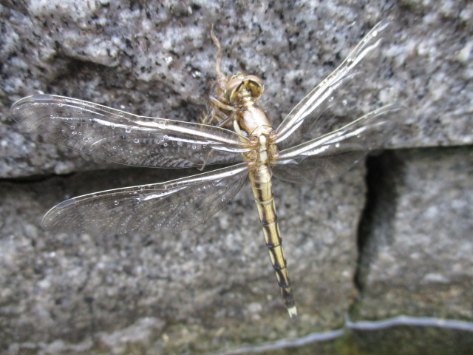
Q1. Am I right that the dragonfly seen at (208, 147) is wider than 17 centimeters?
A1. no

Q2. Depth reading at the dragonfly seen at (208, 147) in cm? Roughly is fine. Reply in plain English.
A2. It's 10 centimeters away.

